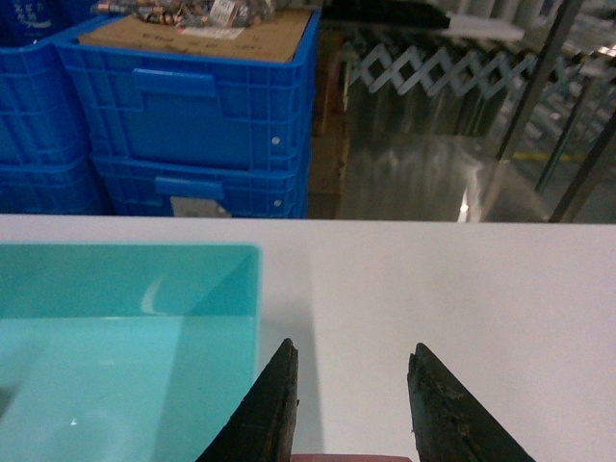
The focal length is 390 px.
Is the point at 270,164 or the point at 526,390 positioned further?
the point at 270,164

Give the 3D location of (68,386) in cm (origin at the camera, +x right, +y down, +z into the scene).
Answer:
(-22.6, 13.5, 35.7)

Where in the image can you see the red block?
(352, 458)

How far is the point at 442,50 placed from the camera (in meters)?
1.317

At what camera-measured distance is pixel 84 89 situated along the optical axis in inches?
19.77

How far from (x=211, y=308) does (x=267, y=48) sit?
1.228 ft

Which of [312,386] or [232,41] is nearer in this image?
[312,386]

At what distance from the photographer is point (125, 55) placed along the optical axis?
0.477 meters

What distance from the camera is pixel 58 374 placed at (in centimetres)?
36.4

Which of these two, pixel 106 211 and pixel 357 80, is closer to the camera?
pixel 106 211

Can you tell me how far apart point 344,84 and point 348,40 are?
0.519 feet

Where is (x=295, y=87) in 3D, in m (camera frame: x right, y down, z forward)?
(-0.022, -0.198, 0.496)

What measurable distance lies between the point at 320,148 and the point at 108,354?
753 mm

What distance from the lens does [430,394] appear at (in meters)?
0.081

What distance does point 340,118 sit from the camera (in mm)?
1088

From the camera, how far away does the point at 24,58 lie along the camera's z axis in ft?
1.492

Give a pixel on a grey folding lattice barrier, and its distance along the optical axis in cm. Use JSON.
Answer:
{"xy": [433, 69], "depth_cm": 136.5}

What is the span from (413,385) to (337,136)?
974mm

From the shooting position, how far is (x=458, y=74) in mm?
1382
